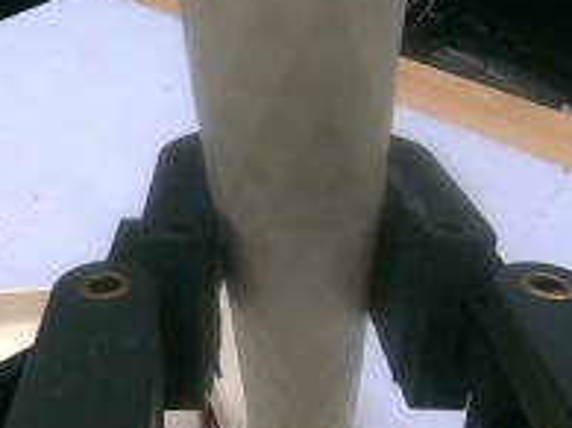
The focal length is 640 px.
<question>Need depth of point (180, 285) from the camera. Round it.</question>
<answer>3 inches</answer>
<question>How far is point (33, 1) from where the picture was taken? Round it.</question>
<answer>49 inches</answer>
<question>For this image, determine the depth of point (444, 60). Round it.</question>
<answer>76 inches</answer>
<question>Is point (564, 262) further away from the camera than point (423, 86)? Answer yes or no.</question>
<answer>No</answer>
<question>Tell me the distance from the viewpoint to point (400, 101). Round it.</question>
<answer>18 inches</answer>
<question>Does point (541, 54) sit beyond the 37 inches mark from the camera? Answer yes or no.</question>
<answer>Yes</answer>
